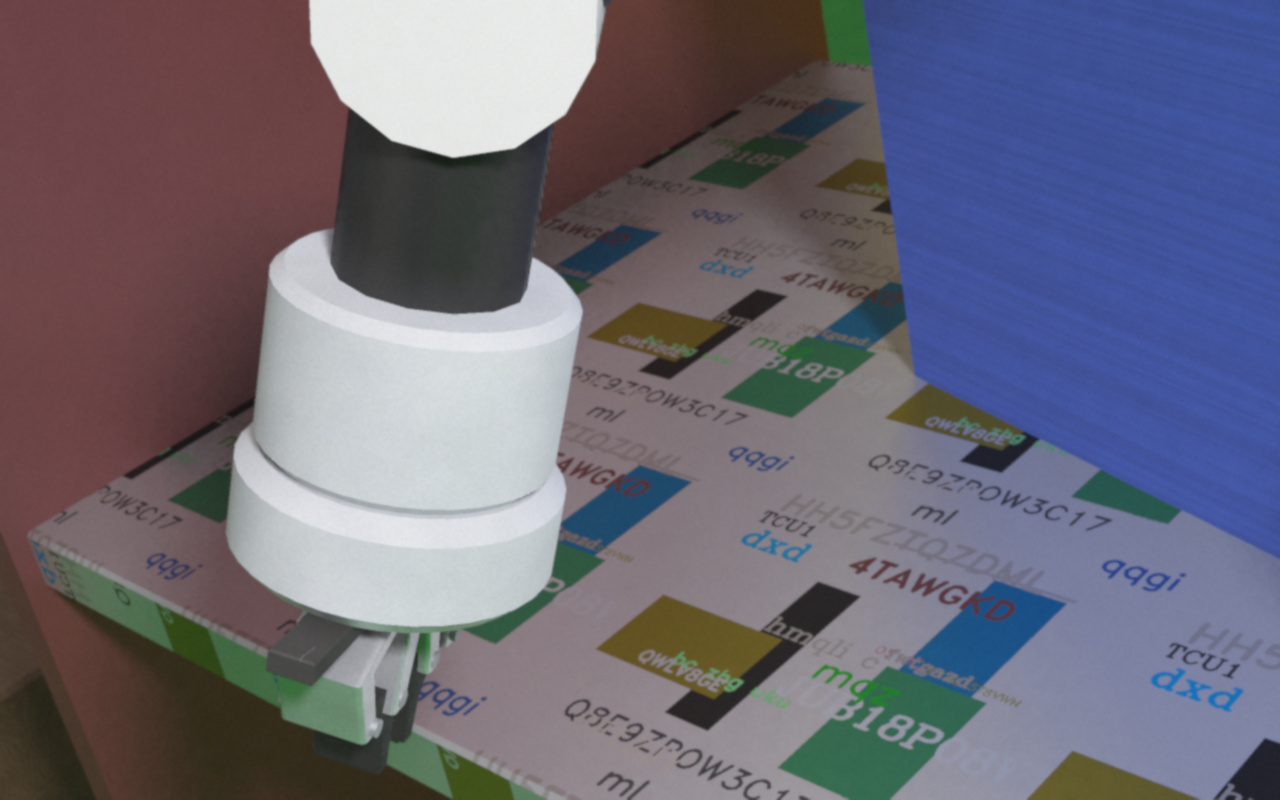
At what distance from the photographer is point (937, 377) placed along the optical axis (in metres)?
0.827

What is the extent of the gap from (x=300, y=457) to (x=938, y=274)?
418 mm

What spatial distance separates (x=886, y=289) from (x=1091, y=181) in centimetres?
23.6

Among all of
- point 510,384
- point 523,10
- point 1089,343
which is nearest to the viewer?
point 523,10

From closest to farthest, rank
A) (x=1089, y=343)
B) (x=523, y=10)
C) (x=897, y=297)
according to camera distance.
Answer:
1. (x=523, y=10)
2. (x=1089, y=343)
3. (x=897, y=297)

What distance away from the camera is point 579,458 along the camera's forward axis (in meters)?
0.835

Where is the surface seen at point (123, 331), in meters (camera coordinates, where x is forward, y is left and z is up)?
(0.884, 0.234, 0.031)

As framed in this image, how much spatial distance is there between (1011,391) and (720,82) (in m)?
0.416

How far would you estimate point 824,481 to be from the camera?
0.782 m

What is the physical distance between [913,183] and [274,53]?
318mm

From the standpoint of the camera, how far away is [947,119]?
74.5 centimetres

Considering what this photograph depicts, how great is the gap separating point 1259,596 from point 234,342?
49.3cm

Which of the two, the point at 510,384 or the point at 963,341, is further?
the point at 963,341

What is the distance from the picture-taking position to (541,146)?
0.423m

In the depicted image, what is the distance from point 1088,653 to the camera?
0.658 meters

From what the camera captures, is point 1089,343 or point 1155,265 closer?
point 1155,265

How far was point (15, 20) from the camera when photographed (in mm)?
814

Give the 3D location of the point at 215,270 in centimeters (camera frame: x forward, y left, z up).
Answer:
(91.4, 19.9, 6.1)

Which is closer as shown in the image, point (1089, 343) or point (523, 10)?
point (523, 10)

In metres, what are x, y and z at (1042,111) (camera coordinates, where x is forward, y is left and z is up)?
(0.694, -0.143, 0.103)

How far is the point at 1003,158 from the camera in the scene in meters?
0.725

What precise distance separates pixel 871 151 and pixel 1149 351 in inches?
15.27

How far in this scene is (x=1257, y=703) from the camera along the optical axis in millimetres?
620
